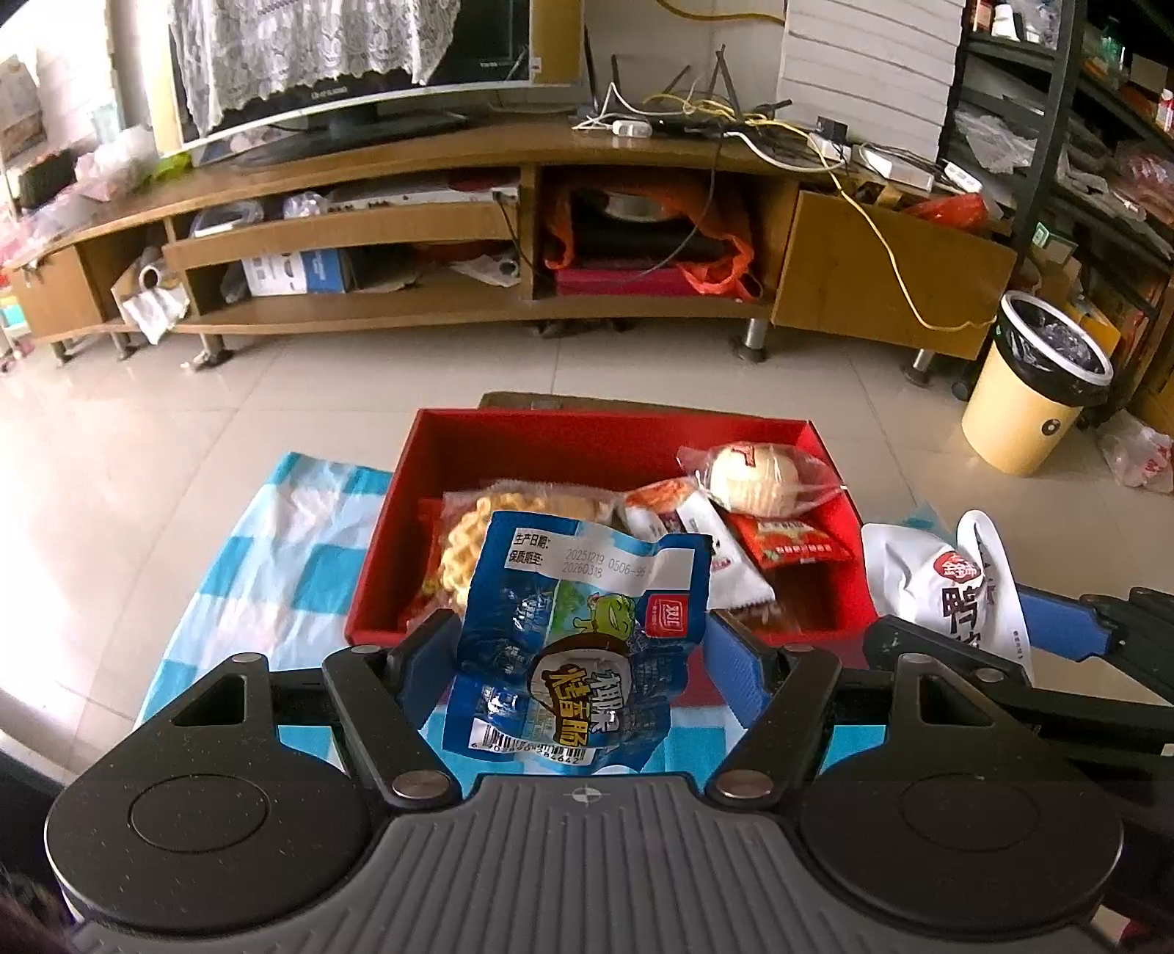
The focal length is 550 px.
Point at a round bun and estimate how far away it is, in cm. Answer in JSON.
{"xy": [752, 478], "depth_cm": 33.8}
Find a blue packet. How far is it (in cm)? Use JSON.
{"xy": [585, 621], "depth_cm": 13.4}
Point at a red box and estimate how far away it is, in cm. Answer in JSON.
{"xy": [454, 448], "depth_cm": 38.4}
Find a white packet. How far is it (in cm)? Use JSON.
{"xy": [960, 594], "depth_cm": 14.1}
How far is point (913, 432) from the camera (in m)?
0.884
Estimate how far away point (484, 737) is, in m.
0.131
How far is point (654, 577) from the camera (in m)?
0.141
